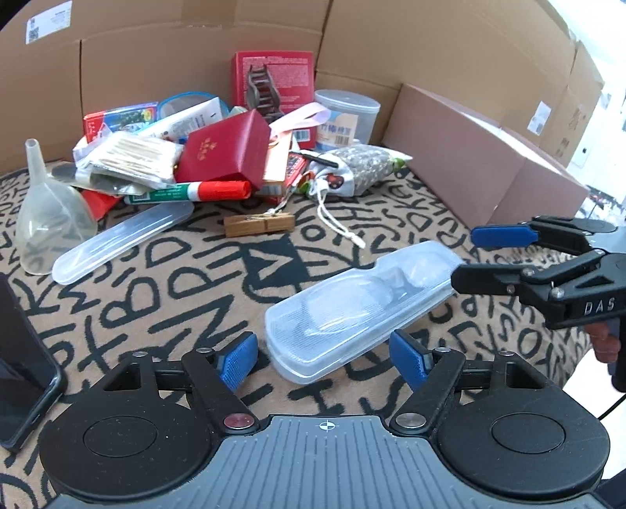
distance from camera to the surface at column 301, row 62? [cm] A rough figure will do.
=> 30 cm
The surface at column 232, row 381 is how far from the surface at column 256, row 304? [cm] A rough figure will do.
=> 8 cm
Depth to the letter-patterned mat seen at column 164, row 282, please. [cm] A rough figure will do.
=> 18 cm
